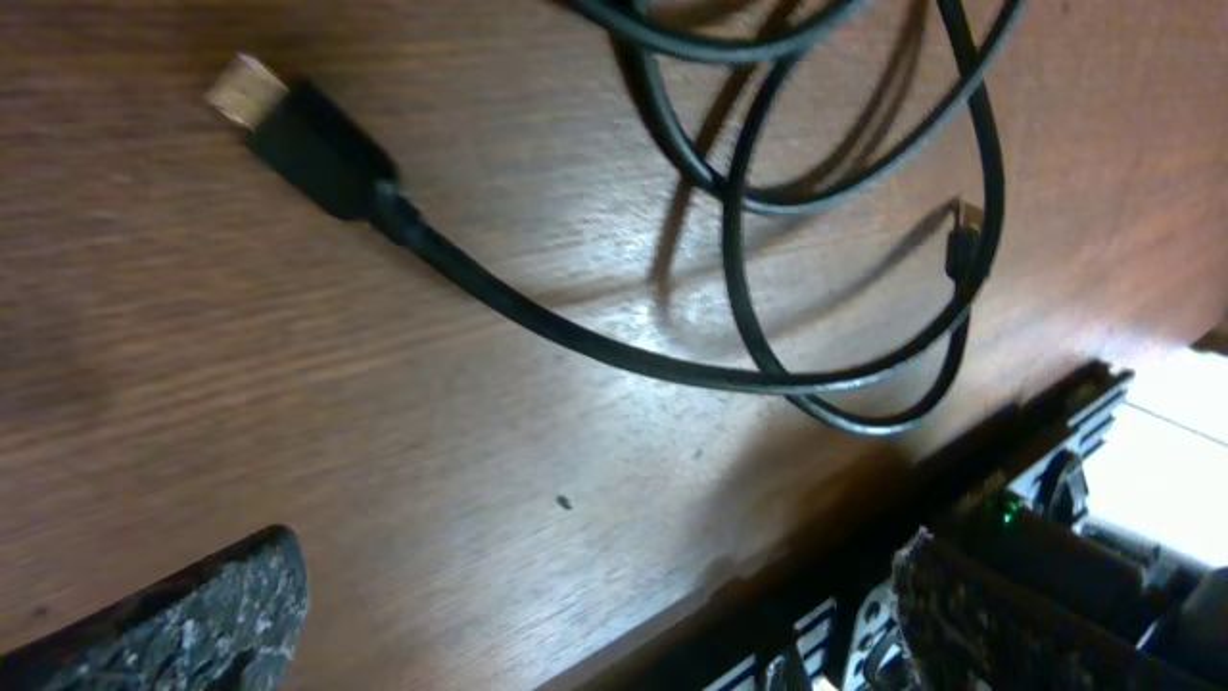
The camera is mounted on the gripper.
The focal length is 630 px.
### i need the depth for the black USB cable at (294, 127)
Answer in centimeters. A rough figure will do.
Estimated at 10 centimetres.

